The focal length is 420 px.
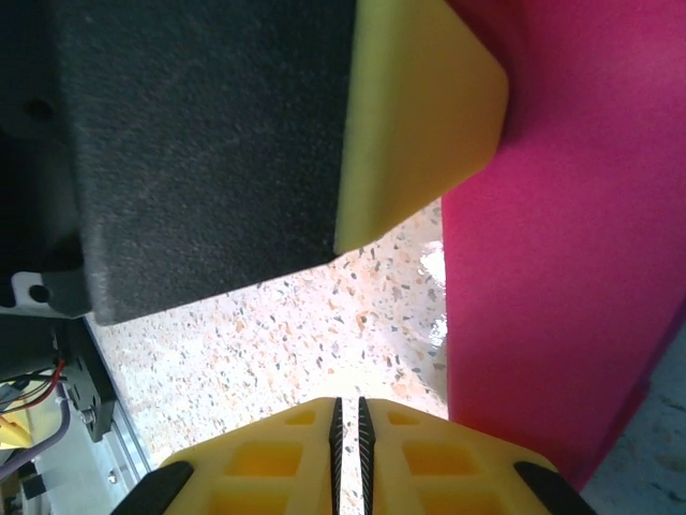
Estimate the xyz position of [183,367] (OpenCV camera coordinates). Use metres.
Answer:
(-0.078, 0.051, 0.203)

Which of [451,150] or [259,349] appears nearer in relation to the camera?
[451,150]

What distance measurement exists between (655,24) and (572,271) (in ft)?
0.126

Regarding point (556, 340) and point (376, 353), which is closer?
point (556, 340)

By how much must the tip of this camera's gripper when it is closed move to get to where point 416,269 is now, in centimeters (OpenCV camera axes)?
(1.5, -3.3, 0.6)

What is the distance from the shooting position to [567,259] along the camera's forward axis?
73 millimetres

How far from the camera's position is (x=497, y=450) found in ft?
0.214

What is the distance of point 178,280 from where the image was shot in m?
0.055

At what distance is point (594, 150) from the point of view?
67mm

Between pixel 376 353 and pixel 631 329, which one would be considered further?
pixel 376 353

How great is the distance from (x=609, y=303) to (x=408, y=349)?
47mm

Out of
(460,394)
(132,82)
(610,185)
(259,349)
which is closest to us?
(132,82)

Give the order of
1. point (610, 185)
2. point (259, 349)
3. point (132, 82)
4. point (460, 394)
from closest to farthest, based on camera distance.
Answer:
point (132, 82) → point (610, 185) → point (460, 394) → point (259, 349)

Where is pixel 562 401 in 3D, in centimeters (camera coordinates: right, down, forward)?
(4.1, 2.6, 7.9)

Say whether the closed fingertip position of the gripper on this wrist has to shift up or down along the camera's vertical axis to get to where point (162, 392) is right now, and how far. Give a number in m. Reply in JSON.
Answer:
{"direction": "down", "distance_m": 0.037}

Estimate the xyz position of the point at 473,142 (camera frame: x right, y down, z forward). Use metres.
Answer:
(0.020, -0.019, 0.066)

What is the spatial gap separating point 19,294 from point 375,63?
5.9 cm

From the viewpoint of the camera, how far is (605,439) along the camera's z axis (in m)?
0.075

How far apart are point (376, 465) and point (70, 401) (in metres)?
0.457

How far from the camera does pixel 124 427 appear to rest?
0.973 ft

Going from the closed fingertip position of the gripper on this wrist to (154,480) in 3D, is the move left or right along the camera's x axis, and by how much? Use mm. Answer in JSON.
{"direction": "left", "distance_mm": 28}

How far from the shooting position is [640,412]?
0.071 m

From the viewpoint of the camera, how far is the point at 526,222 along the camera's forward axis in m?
0.077

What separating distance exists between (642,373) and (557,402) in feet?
0.052

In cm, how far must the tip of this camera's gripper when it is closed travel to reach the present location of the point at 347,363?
2.8

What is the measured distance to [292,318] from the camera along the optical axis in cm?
13.6
